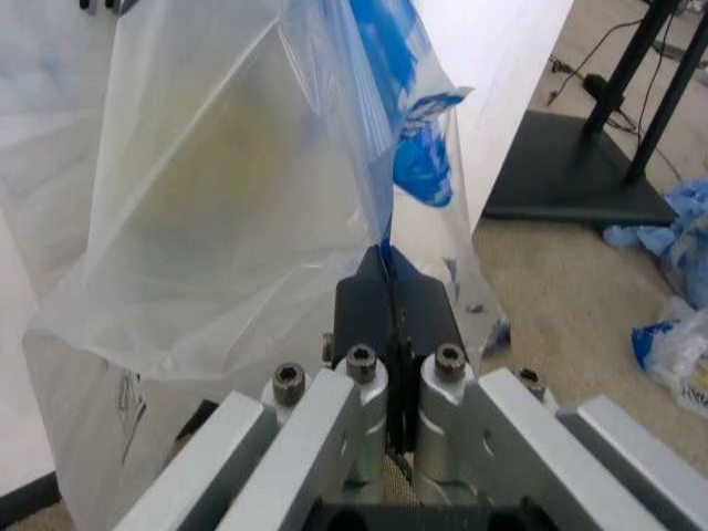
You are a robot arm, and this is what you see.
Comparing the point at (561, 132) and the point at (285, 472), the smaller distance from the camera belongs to the point at (285, 472).
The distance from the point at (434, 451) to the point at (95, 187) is 30.0 cm.
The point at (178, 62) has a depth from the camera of 26.6 cm.
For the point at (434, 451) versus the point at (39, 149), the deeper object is the point at (39, 149).
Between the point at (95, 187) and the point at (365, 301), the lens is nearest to the point at (365, 301).
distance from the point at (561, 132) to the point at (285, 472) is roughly 147.7 cm
